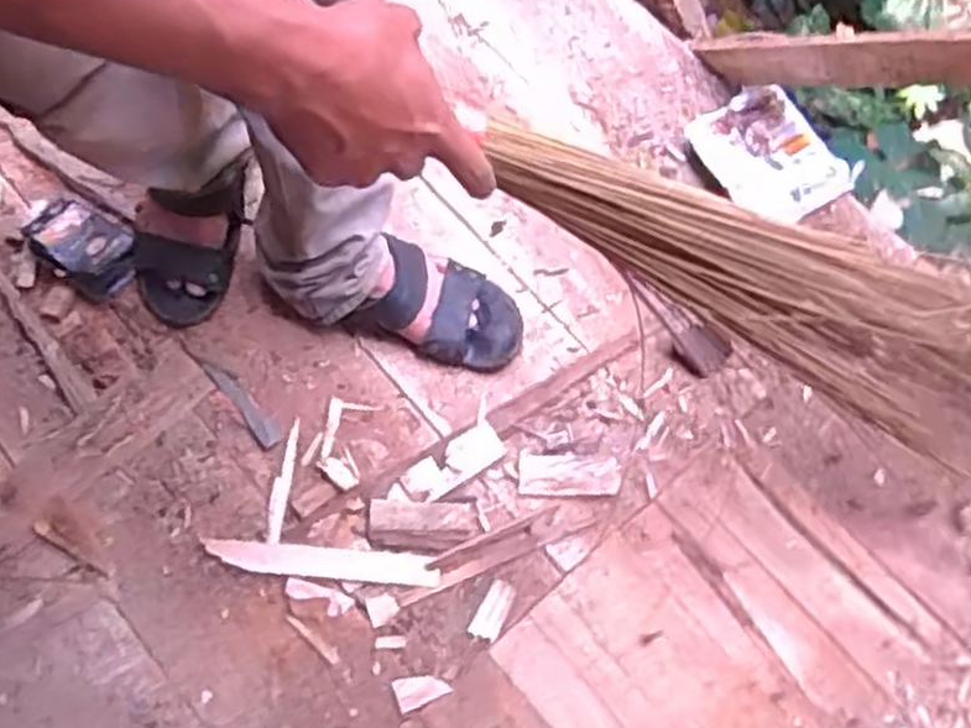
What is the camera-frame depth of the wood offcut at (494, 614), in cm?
91.0
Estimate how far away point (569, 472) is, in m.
0.947
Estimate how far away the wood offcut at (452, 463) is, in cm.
94.9
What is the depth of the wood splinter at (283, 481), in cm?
94.9
